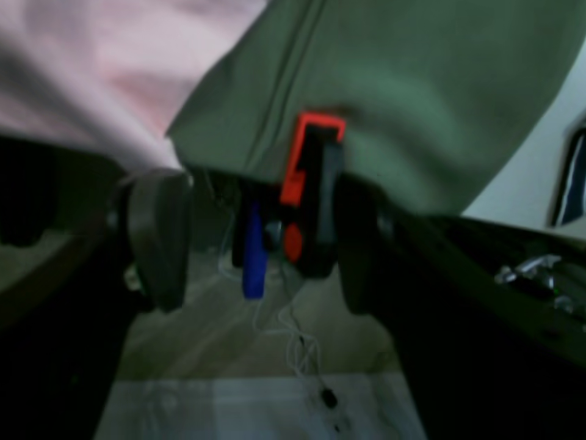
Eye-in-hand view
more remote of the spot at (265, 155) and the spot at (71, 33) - The spot at (265, 155).
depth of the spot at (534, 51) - 21.8 centimeters.
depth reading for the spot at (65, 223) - 89.2 centimeters.
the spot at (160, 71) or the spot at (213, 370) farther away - The spot at (213, 370).
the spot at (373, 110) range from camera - 20.2 centimeters.
